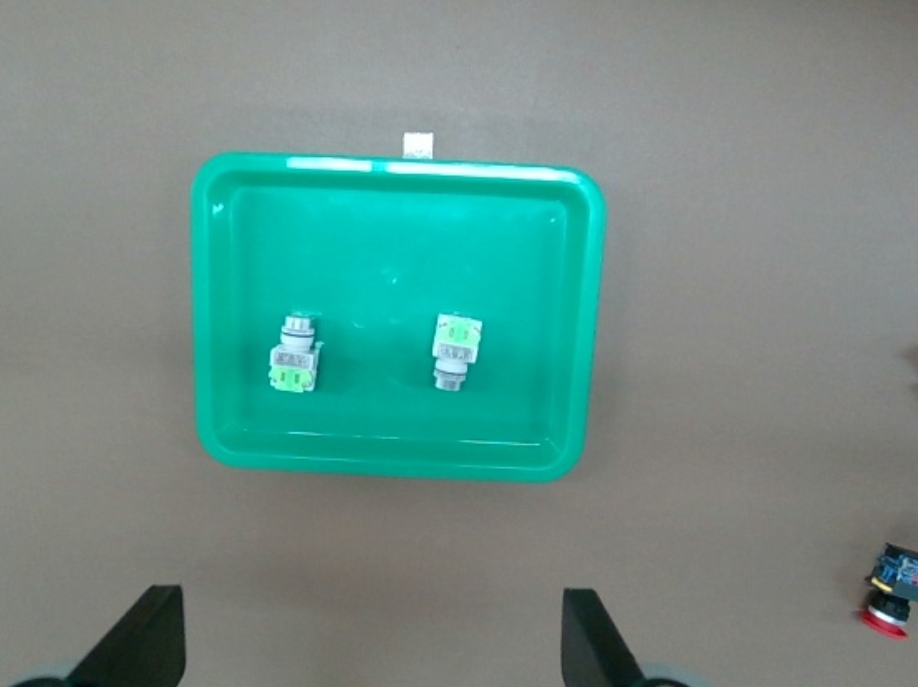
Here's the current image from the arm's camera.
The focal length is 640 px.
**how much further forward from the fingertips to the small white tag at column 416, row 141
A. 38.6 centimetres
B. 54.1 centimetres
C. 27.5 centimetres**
A

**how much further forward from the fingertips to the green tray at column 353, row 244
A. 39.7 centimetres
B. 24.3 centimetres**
A

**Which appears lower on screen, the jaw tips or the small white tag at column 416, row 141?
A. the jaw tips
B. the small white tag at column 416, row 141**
A

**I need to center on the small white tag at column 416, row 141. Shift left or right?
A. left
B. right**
B

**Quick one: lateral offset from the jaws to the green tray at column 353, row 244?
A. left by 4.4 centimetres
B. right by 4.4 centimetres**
A

